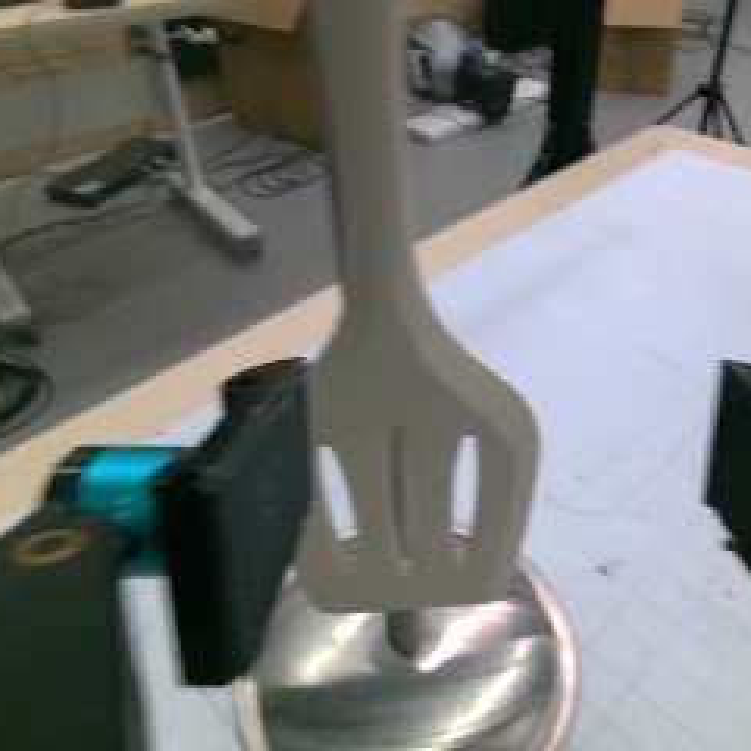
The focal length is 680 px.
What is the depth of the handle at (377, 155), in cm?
14.2
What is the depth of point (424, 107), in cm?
248.6
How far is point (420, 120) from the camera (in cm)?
240.5
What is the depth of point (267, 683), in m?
0.284
